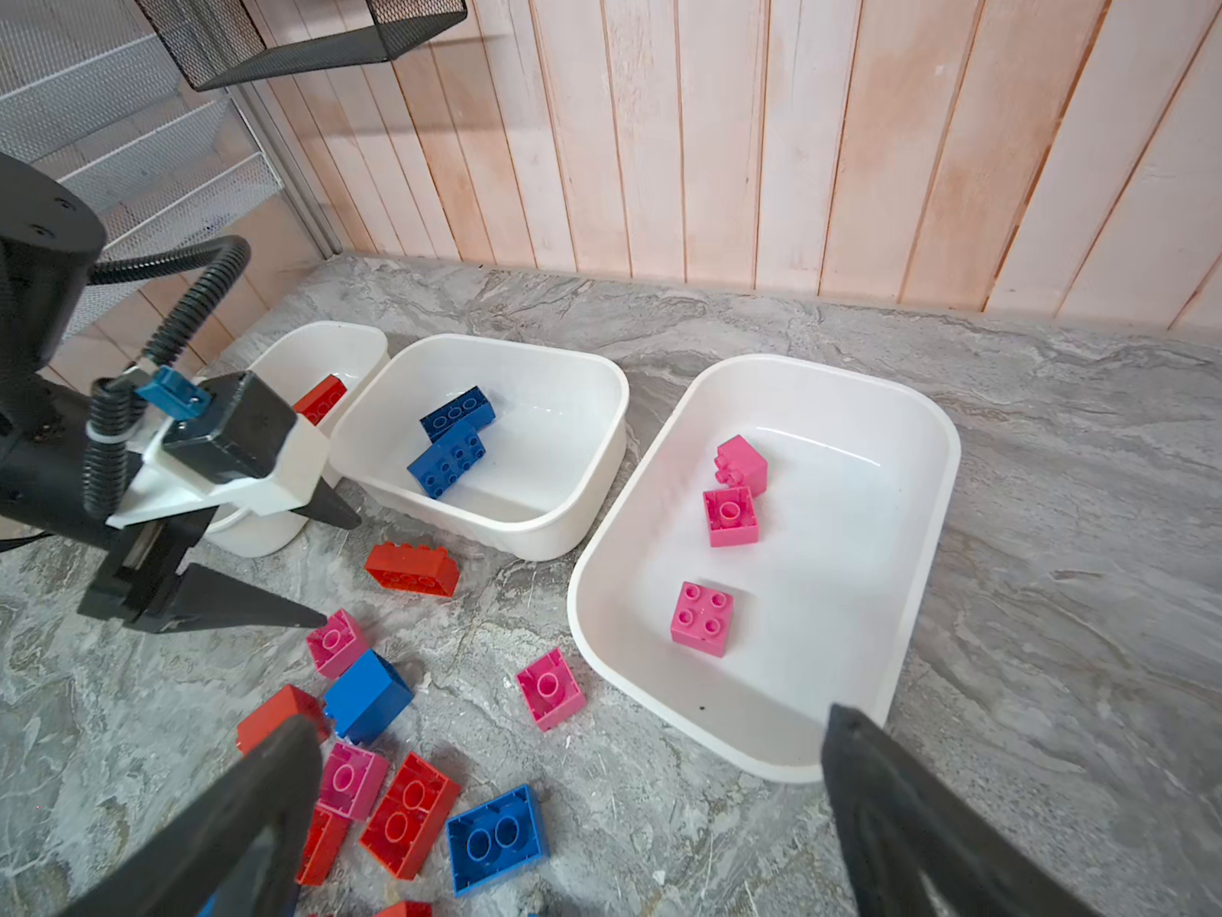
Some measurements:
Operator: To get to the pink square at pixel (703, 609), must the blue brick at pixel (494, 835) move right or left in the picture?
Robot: Right
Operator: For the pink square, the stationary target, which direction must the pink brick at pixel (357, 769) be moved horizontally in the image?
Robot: Right
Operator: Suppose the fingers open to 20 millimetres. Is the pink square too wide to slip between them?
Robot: Yep
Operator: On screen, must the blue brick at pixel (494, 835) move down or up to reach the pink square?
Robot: Up
